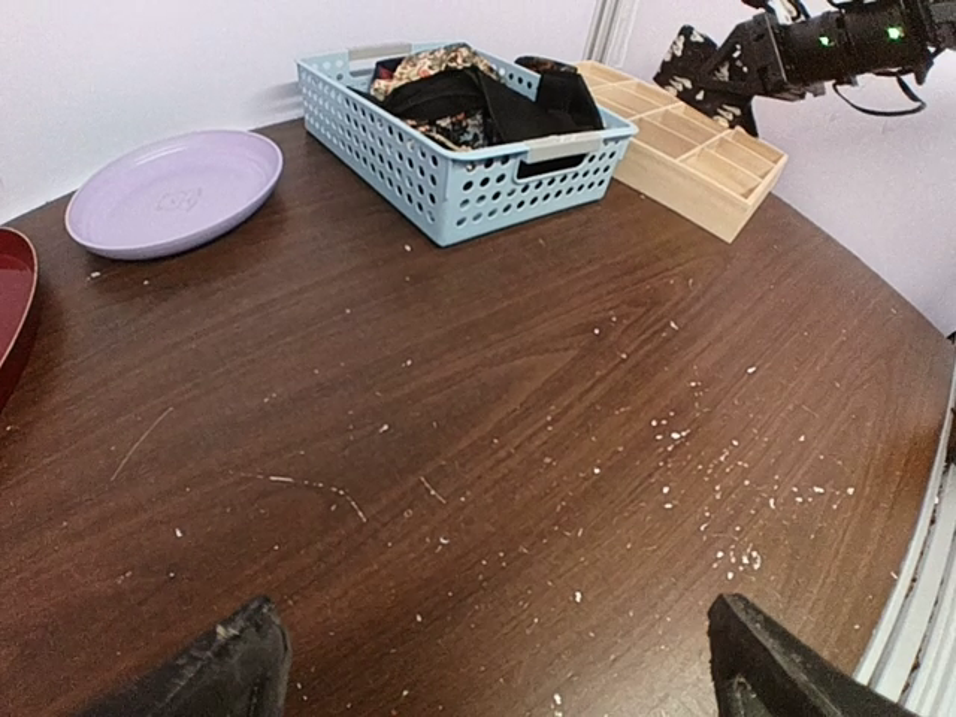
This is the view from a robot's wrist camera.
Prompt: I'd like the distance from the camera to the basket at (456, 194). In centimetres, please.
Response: approximately 33.1 cm

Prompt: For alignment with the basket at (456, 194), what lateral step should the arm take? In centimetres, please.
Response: left by 3.0 cm

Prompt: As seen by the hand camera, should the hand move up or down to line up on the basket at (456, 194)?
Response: up

